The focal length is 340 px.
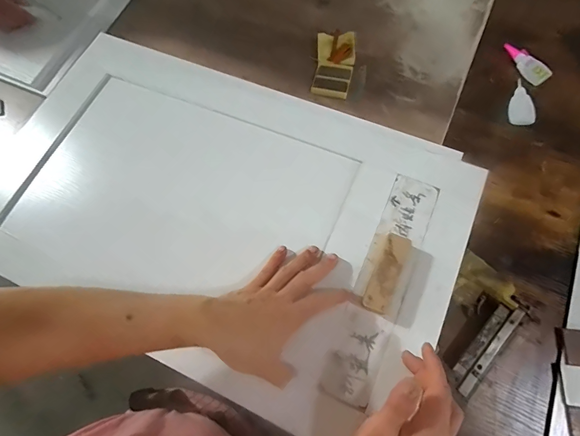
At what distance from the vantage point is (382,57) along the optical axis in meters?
0.740

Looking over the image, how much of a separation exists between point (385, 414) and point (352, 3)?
2.628ft

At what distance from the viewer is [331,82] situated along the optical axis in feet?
2.204

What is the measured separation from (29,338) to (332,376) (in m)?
0.290

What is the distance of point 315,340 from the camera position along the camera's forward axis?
39.1cm

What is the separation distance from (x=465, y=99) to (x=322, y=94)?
0.887ft

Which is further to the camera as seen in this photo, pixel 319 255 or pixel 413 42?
pixel 413 42

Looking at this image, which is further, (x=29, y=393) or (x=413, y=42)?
(x=29, y=393)

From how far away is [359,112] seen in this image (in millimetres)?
650

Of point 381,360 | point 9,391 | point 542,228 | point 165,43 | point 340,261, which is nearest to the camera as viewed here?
point 381,360

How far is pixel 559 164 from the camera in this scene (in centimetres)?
58.3

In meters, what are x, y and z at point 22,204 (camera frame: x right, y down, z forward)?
(-0.401, -0.021, 0.503)

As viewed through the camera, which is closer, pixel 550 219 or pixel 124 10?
pixel 550 219

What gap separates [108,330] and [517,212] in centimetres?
62.1

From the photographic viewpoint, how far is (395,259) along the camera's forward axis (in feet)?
1.294

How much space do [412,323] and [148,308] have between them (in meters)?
0.284

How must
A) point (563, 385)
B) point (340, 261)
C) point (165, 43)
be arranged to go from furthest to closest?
point (165, 43)
point (563, 385)
point (340, 261)

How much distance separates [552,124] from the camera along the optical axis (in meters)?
0.601

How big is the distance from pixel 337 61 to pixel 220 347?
0.613m

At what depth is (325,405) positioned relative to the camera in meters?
0.365

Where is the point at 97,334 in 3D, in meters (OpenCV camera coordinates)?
(-0.163, 0.098, 0.283)

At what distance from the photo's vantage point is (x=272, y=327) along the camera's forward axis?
348mm

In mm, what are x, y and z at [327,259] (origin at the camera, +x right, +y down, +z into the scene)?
(47, 51, 415)
